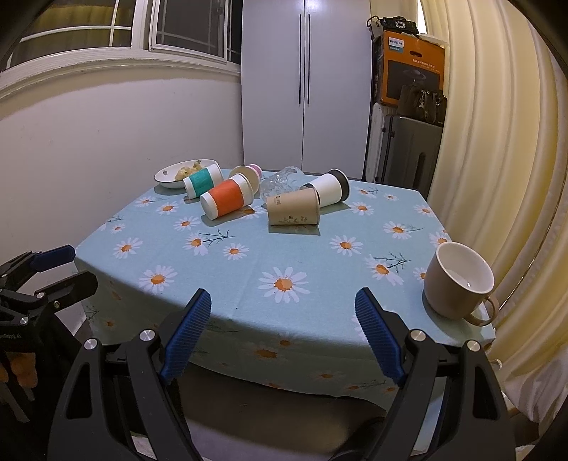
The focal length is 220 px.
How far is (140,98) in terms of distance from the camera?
25.32 inches

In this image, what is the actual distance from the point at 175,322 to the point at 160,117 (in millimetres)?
1071

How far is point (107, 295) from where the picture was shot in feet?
1.05

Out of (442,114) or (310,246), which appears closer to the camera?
(310,246)

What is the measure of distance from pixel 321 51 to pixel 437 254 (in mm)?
1652

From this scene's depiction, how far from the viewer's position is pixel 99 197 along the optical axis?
587 mm

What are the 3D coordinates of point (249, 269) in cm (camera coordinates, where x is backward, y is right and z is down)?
(-30.6, -4.6, 4.8)

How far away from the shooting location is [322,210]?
44.9 centimetres

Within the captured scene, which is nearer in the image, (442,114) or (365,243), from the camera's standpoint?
(365,243)

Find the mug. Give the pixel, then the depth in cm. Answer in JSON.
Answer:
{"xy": [457, 285], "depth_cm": 17.9}

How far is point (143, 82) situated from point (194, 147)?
0.54 m

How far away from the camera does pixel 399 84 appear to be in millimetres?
955

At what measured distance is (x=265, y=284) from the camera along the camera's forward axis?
282 mm

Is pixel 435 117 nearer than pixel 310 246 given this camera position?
No

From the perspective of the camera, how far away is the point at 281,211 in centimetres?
36.8

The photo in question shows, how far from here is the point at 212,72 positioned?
41.85 inches

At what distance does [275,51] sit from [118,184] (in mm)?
1439

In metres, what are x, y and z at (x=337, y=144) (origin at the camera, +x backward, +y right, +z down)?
(-1.540, 0.433, -0.707)
